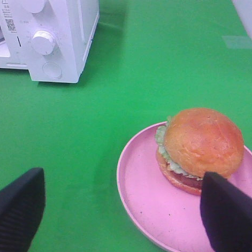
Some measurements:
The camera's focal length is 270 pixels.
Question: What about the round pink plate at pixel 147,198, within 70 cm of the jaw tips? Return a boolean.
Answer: True

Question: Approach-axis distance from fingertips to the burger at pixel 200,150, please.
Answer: About 7.7 in.

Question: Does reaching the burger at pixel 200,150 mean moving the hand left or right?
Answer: Right.

